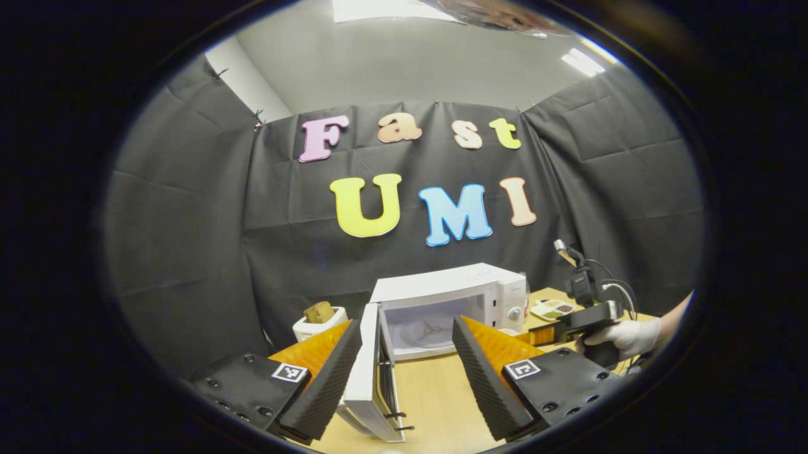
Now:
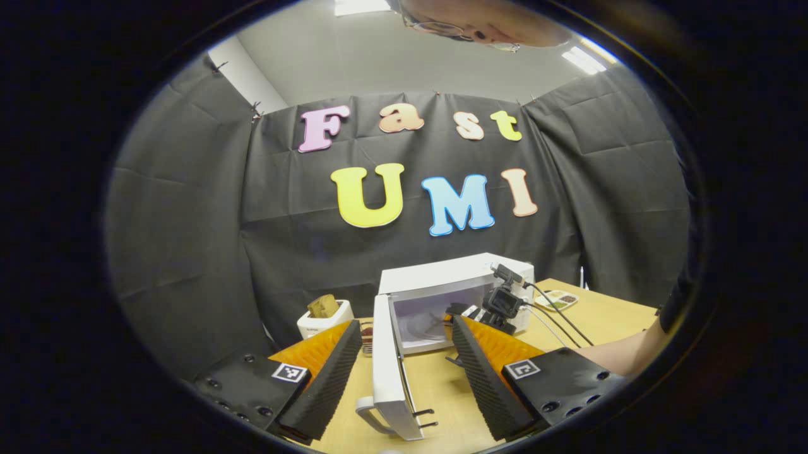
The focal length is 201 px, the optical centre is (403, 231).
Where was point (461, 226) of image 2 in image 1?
[458, 236]
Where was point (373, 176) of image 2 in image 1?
[371, 187]
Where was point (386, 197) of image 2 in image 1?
[383, 207]
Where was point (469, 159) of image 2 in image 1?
[467, 169]
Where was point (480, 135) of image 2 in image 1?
[478, 144]
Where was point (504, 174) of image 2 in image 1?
[502, 183]
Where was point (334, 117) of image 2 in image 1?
[334, 127]
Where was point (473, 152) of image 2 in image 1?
[471, 161]
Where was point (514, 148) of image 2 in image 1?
[513, 156]
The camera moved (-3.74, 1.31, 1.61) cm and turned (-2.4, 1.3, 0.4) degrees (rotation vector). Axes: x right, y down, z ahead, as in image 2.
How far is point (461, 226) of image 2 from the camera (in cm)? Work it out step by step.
Same point in image 1: (458, 236)
Lens distortion: small
With the camera's turn undone = (458, 236) rotated by (2.4, -1.3, -0.4) degrees = (453, 227)
Shift in x = 453 - 461 = -8 px, too small to triangulate
Depth ≈ 99.1 cm
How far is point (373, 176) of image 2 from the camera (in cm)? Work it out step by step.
Same point in image 1: (371, 187)
Lens distortion: too large to triangulate
Depth ≈ 94.3 cm
